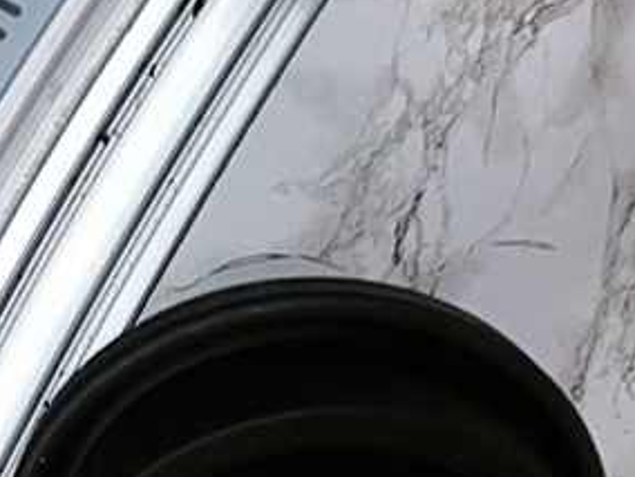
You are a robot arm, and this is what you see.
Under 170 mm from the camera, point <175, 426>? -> yes
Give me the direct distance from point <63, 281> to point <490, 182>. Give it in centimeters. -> approximately 17.4 cm
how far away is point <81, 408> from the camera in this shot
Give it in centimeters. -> approximately 8.9 cm
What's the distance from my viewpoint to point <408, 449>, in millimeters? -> approximately 81 mm
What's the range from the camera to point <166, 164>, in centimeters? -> approximately 28.8 cm
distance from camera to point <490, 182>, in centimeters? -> approximately 31.2 cm
